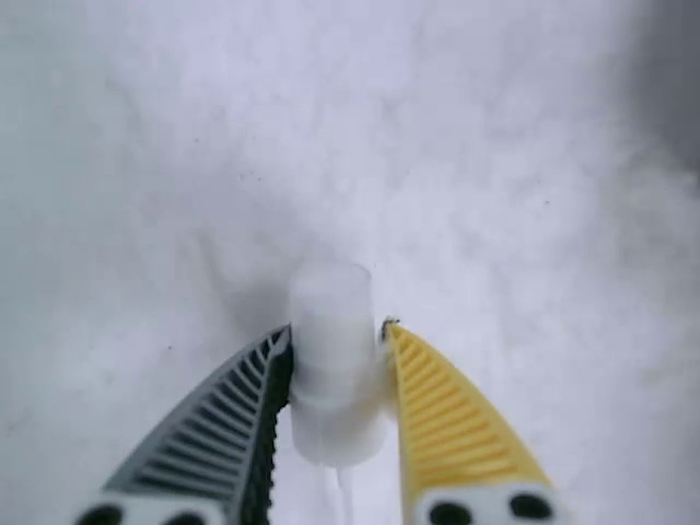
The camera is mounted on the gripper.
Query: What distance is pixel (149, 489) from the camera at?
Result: It's about 7.7 cm away.
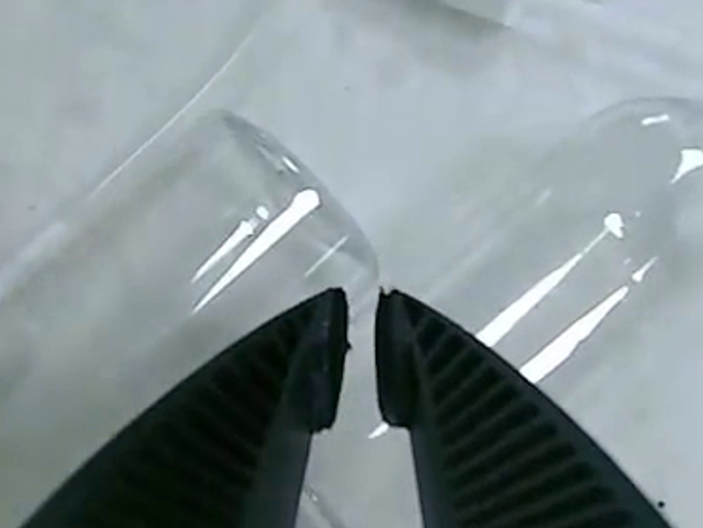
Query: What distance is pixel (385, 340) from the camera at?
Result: It's about 13.3 cm away.
